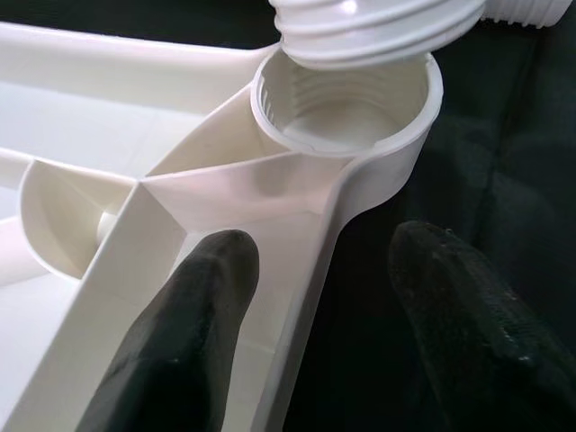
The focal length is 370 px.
Q1. The threaded socket at column 346, row 108 is how far from the camera? I need it in mm. (Use "none" if it's out of view.)
A1. The z-distance from the camera to the threaded socket at column 346, row 108 is 145 millimetres.

